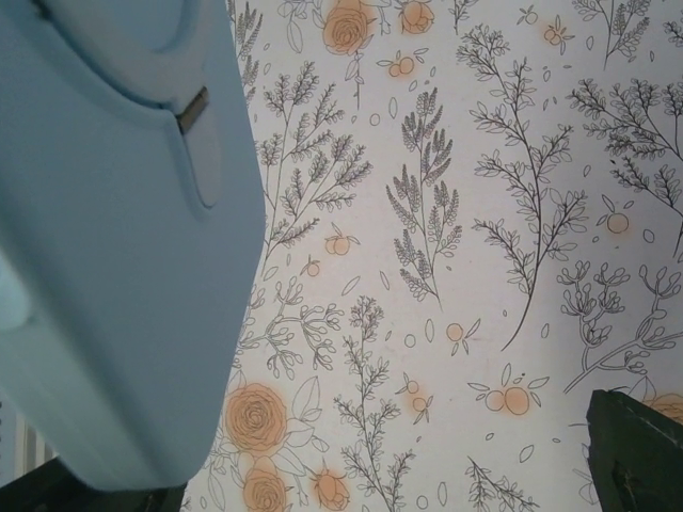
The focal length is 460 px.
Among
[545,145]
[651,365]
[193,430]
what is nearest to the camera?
[193,430]

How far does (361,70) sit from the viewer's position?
247mm

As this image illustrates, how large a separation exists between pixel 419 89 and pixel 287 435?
196mm

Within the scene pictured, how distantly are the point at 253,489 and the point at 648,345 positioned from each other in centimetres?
21.3

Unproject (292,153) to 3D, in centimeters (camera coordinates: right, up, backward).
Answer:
(-2.6, 5.7, -25.9)

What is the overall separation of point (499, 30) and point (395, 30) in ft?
0.178

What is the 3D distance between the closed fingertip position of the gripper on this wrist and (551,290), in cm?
14.1

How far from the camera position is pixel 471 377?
0.706 feet

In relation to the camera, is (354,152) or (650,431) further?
(354,152)

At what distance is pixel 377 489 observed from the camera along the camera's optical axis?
0.229 meters

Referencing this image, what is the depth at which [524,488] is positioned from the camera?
0.203 meters

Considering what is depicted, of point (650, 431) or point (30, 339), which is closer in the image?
point (30, 339)

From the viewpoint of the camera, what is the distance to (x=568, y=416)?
7.79 inches

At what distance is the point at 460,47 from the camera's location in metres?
0.228

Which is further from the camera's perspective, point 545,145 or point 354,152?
point 354,152

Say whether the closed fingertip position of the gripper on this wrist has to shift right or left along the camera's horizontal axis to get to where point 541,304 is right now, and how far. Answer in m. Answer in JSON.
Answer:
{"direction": "right", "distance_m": 0.083}

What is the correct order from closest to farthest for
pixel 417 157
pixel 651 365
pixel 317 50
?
pixel 651 365
pixel 417 157
pixel 317 50

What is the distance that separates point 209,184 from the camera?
7.5cm

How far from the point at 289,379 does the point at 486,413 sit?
0.342 ft

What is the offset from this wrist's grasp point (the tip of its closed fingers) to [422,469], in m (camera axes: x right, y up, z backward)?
(0.030, -0.070, -0.126)

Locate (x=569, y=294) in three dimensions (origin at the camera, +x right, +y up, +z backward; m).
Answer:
(0.105, -0.018, -0.201)

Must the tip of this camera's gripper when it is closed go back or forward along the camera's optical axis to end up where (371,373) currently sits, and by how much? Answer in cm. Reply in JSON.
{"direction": "forward", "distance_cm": 13.9}

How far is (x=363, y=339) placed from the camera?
236mm

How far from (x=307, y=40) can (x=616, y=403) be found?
242mm

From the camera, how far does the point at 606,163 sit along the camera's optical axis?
19.9 centimetres

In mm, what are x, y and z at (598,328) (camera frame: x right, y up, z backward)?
(115, -32, -196)

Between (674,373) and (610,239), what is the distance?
6.3cm
